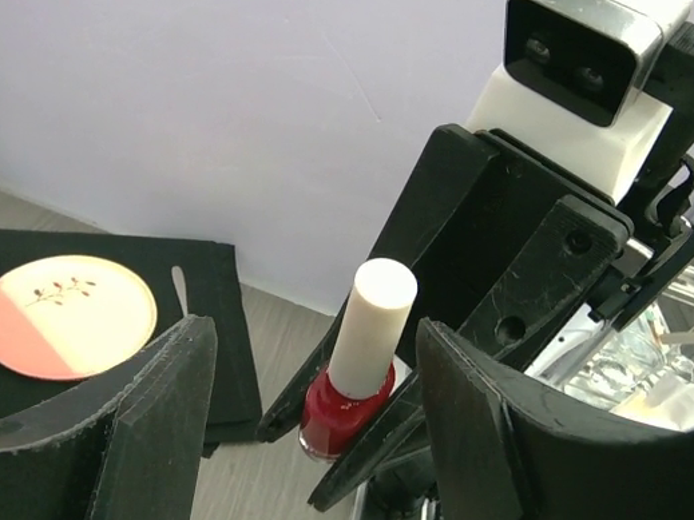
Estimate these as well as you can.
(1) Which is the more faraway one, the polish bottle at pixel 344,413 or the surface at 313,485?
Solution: the surface at 313,485
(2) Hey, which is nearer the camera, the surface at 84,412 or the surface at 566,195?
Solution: the surface at 84,412
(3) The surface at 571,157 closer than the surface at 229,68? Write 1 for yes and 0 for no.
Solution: 1
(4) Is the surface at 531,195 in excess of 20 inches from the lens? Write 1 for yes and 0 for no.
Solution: 0
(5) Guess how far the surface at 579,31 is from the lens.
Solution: 5.6 inches
